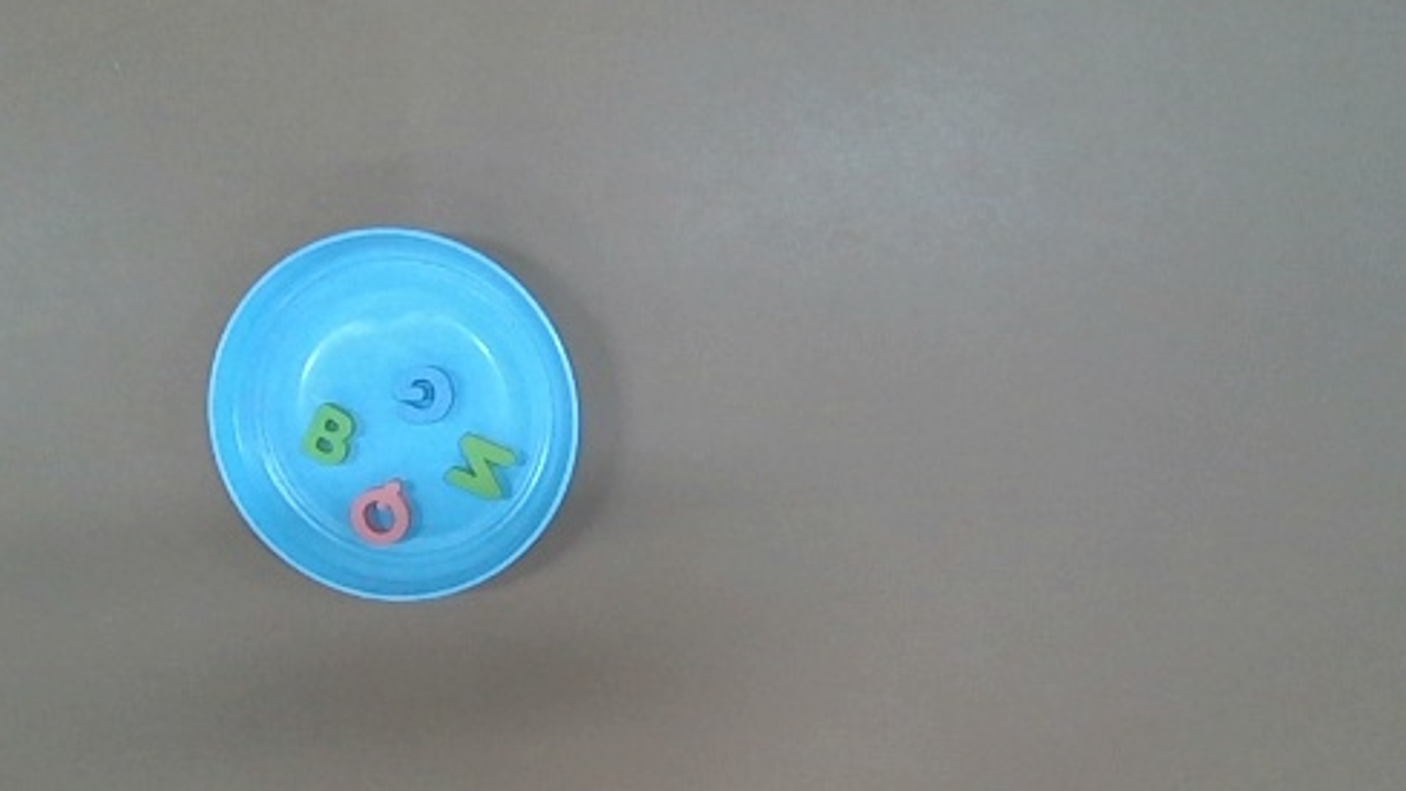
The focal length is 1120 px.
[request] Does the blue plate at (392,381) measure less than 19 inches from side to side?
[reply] Yes
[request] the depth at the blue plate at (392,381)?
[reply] 60.6 centimeters
